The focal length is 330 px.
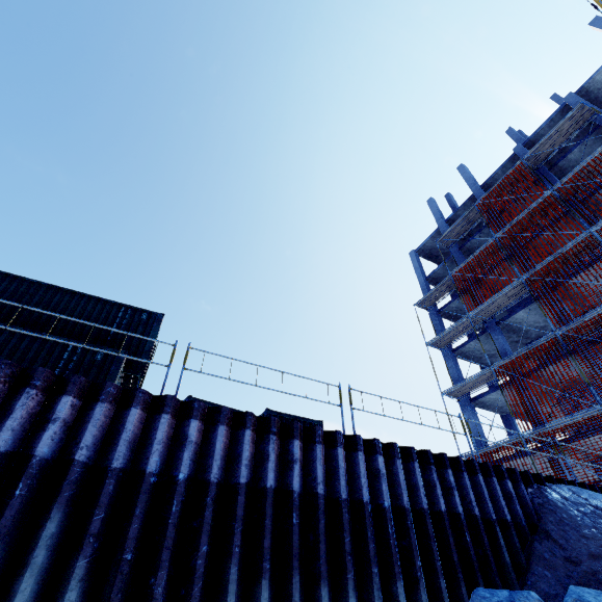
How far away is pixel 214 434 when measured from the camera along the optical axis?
5.89 m

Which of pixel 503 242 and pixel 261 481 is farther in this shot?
pixel 503 242

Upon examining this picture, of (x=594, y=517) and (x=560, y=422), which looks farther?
(x=560, y=422)

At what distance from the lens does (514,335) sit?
24359mm

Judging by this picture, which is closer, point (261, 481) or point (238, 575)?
point (238, 575)

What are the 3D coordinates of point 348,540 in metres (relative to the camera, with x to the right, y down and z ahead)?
(0.82, 4.14, 5.89)

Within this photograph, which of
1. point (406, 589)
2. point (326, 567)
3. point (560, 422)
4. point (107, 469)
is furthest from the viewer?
point (560, 422)

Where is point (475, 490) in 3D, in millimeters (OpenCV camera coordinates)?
(4116, 4461, 8104)

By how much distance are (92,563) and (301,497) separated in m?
3.20

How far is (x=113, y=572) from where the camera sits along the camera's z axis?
4274 mm

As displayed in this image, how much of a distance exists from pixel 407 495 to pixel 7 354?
10.0 metres

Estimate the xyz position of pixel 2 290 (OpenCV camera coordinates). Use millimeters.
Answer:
(-9570, -348, 10357)

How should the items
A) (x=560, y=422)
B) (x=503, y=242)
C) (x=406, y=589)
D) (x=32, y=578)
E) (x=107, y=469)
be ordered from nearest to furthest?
(x=32, y=578) → (x=107, y=469) → (x=406, y=589) → (x=560, y=422) → (x=503, y=242)

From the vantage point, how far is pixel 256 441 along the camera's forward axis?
6.27m

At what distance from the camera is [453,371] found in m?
25.2

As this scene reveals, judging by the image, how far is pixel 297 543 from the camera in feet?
18.0

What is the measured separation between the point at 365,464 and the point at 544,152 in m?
25.6

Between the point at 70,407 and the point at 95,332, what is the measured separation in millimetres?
6698

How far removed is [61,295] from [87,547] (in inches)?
370

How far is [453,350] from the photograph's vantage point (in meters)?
26.1

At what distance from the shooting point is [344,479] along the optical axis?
21.4ft

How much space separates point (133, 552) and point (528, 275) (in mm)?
22684

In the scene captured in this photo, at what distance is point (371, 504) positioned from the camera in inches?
262
